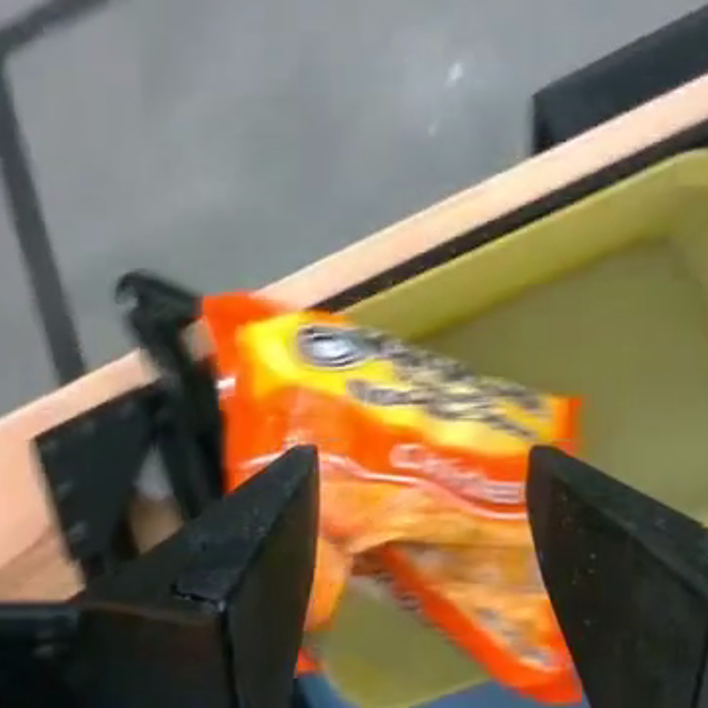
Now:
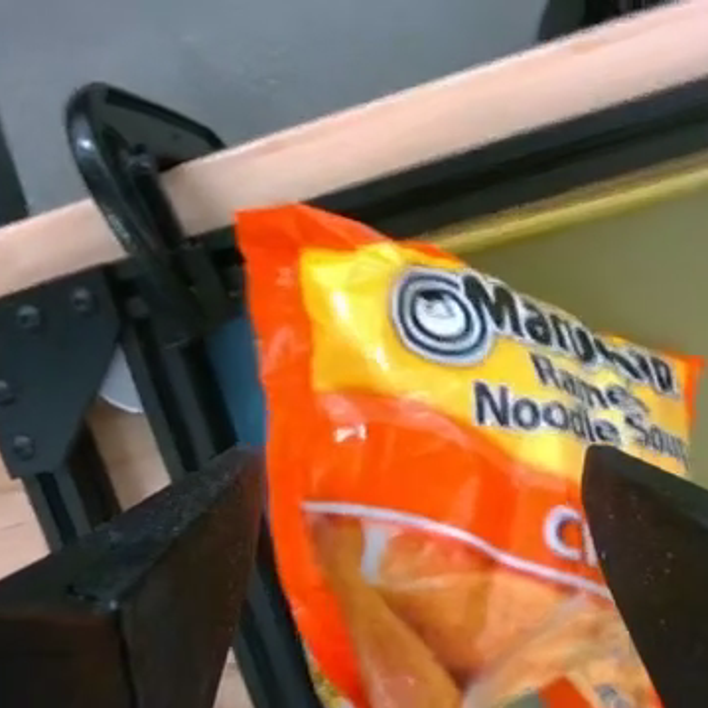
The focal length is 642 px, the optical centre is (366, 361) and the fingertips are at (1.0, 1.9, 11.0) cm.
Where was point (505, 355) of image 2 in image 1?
[374, 367]
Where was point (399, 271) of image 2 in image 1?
[300, 324]
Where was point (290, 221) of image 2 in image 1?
[236, 304]
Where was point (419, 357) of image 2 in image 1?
[312, 369]
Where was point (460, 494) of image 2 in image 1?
[339, 438]
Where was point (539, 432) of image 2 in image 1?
[398, 405]
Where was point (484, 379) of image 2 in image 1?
[357, 378]
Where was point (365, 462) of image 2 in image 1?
[286, 430]
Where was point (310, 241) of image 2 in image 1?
[248, 315]
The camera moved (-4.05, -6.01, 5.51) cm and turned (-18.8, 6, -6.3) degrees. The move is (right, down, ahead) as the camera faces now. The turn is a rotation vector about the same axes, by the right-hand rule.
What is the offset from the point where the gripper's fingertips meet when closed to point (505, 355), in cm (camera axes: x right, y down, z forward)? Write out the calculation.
Match in image 1: (374, 367)
Lens distortion: small
Without the rotation = (374, 367) rotated by (18.8, -6, 6.3) degrees = (316, 146)
Parallax in y = 146 - 355 = -209 px
Pixels from centre = 146 - 361 = -215 px
Depth = (focal length × move down - pixels from centre × move ahead) / parallax = (642 × (-6.01) - (-215) × 5.51) / (-209) = (-3858.42 - (-1184.65)) / (-209) = -2673.77 / (-209) = 12.8 cm
Right of the camera = (x - centre x) × depth / focal length = (505 - 366) × 12.8 / 642 = 2.8 cm
Down from the camera = (y - centre y) × depth / focal length = (355 - 361) × 12.8 / 642 = -0.1 cm
Offset = (right, down, depth) - fingertips = (2.8, -0.1, 12.8) - (1.0, 1.9, 11.0) = (1.8, -2.0, 1.8) cm
Would the fingertips close on that exact spot? no
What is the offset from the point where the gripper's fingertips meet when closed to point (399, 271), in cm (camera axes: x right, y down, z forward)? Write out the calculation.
Match in image 1: (300, 324)
Lens distortion: small
Without the rotation = (300, 324) rotated by (18.8, -6, 6.3) degrees = (240, 86)
Parallax in y = 86 - 271 = -185 px
Pixels from centre = 86 - 361 = -275 px
Depth = (focal length × move down - pixels from centre × move ahead) / parallax = (642 × (-6.01) - (-275) × 5.51) / (-185) = (-3858.42 - (-1515.25)) / (-185) = -2343.17 / (-185) = 12.7 cm
Right of the camera = (x - centre x) × depth / focal length = (399 - 366) × 12.7 / 642 = 0.7 cm
Down from the camera = (y - centre y) × depth / focal length = (271 - 361) × 12.7 / 642 = -1.8 cm
Offset = (right, down, depth) - fingertips = (0.7, -1.8, 12.7) - (1.0, 1.9, 11.0) = (-0.3, -3.7, 1.7) cm
Would the fingertips close on that exact spot? no
